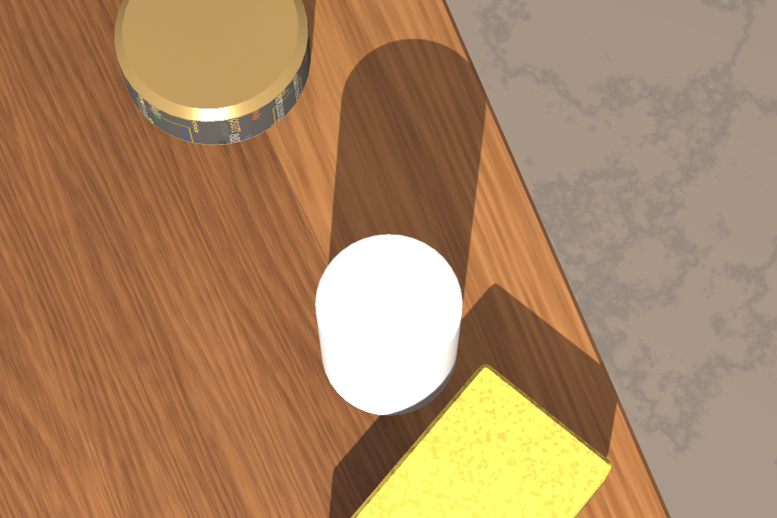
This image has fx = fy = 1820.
**Question:** How much distance separates the camera from the cylinder seen at (388, 323) (cm)?
**Answer:** 71.7 centimetres

**Question:** Compare the depth of the spot at pixel (660, 176) and the spot at pixel (269, 74); which is closer to the camera?
**Answer:** The spot at pixel (269, 74)

**Question:** Which lies at a shorter distance from the camera: the spot at pixel (612, 82) or the can seen at (214, 64)?
**Answer:** The can seen at (214, 64)

**Question:** How far away from the viewer does the spot at pixel (328, 464) sit (cm)?
**Answer:** 76.7 centimetres

**Question:** Estimate how far from the lens the spot at pixel (501, 392) is. Answer in cm.
**Answer:** 74.7 centimetres

**Question:** Find the depth of the spot at pixel (188, 183). Answer in cm.
**Answer:** 80.8 centimetres

**Question:** What's the depth to the spot at pixel (245, 41) (cm)?
**Answer:** 79.2 centimetres

